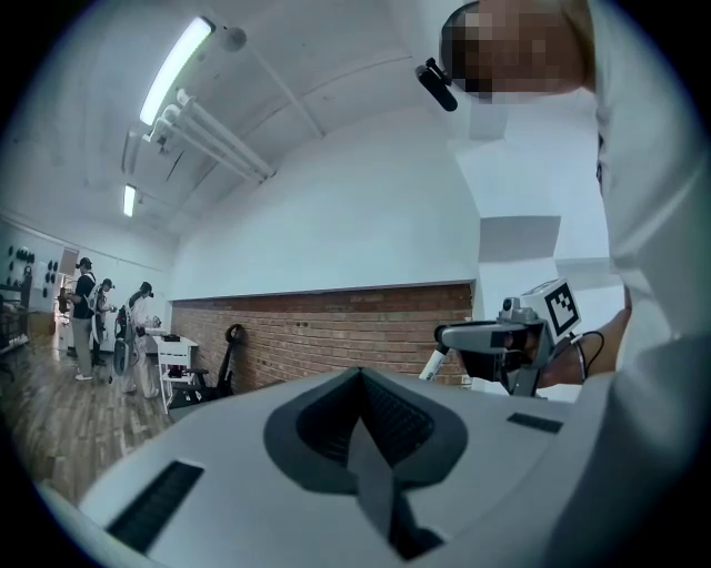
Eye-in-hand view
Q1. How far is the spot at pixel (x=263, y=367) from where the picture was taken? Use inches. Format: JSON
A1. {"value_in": 50.1}

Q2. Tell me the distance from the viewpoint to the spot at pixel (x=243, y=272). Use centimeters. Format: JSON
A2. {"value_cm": 140.6}

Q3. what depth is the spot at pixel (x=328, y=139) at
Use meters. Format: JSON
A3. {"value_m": 1.384}

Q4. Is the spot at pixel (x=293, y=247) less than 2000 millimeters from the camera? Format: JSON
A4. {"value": true}

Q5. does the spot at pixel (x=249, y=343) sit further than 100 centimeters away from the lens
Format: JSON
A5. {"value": true}

